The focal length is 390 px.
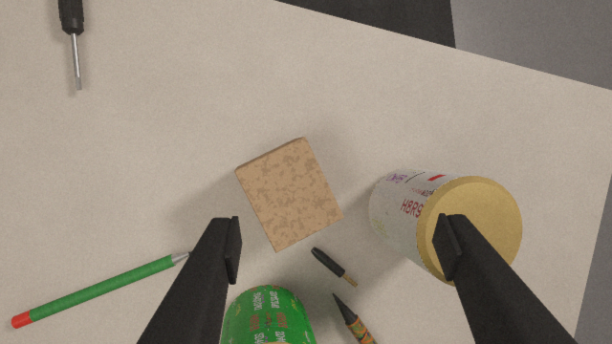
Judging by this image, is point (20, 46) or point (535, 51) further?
point (535, 51)

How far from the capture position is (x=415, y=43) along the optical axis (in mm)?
348

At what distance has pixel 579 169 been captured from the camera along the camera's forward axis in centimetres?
37.9

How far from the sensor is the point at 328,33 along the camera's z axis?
0.34 metres

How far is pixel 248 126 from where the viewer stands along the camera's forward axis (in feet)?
1.09

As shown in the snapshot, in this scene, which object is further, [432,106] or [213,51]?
[432,106]

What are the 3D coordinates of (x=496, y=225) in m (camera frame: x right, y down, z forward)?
(0.123, 0.034, 0.249)

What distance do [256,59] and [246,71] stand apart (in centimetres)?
1.3

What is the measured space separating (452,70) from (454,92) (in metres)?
0.02

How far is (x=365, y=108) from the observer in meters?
0.34

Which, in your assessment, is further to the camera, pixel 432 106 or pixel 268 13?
pixel 432 106

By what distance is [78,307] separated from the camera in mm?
320

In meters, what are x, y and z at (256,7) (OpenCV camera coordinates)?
(-0.041, -0.139, 0.326)

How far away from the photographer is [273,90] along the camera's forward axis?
332 mm

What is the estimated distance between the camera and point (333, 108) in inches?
13.40

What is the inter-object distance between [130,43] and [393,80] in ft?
0.74

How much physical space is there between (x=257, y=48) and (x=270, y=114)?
0.185ft
